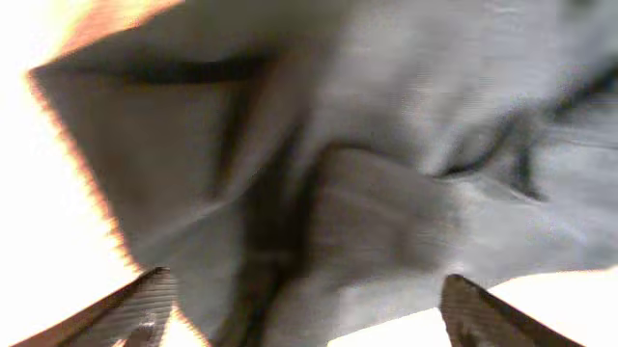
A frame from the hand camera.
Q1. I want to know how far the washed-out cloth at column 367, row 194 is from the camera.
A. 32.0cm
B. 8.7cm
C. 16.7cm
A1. C

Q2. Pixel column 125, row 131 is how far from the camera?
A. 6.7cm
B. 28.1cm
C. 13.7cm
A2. C

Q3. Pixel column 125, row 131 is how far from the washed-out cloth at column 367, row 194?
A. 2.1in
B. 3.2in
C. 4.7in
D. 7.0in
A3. C

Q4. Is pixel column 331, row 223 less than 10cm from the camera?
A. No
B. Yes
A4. A

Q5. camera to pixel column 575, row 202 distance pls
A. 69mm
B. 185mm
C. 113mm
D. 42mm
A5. B

